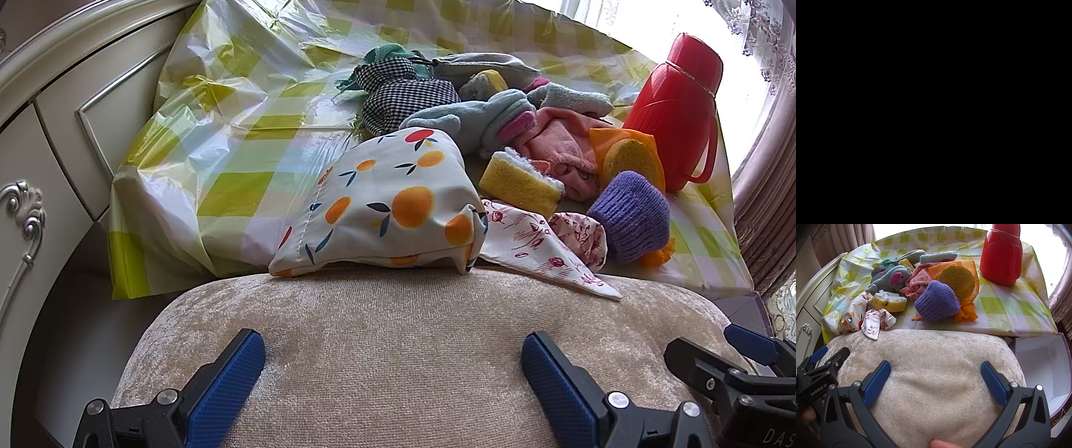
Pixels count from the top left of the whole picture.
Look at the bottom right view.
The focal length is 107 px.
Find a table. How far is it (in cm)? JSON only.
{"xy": [1011, 313], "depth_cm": 19.7}
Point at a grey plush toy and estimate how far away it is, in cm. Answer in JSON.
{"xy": [894, 279], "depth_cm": 21.7}
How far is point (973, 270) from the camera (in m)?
0.190
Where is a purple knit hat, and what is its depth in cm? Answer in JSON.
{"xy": [936, 304], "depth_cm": 16.1}
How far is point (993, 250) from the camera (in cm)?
19.2
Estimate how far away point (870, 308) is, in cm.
20.7
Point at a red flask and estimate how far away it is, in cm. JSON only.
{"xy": [1002, 256], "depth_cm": 18.6}
